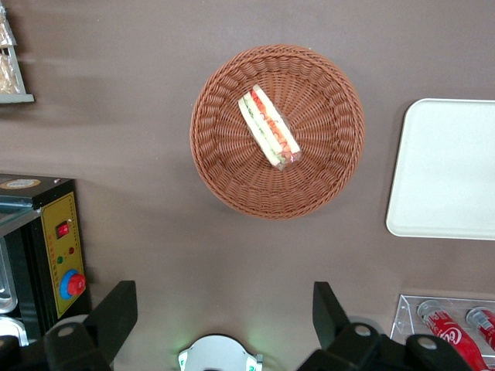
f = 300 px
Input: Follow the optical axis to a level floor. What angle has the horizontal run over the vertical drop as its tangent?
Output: 17°
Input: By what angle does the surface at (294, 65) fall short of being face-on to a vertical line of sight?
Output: 64°
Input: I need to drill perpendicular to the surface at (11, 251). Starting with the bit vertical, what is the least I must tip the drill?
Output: 6°
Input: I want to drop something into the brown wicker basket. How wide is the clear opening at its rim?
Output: 10.8in
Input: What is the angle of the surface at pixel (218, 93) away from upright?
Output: 29°
